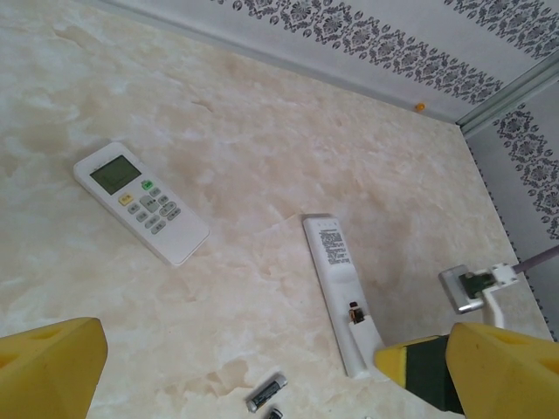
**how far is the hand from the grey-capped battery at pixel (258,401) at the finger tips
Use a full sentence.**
The gap between the jaw tips and the grey-capped battery at pixel (258,401) is about 24.4 centimetres.

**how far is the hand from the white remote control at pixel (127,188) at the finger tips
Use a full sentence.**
The gap between the jaw tips and the white remote control at pixel (127,188) is about 26.9 centimetres.

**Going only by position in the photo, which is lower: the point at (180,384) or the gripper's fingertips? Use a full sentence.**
The point at (180,384) is lower in the photo.

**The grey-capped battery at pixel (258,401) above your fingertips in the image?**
No.

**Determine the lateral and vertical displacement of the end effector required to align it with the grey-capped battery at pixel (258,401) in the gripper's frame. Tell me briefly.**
Shift 1.5 centimetres left and 20.8 centimetres down.

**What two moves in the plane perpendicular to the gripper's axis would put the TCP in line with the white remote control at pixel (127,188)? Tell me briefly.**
Move 13.9 centimetres left and 4.8 centimetres down.

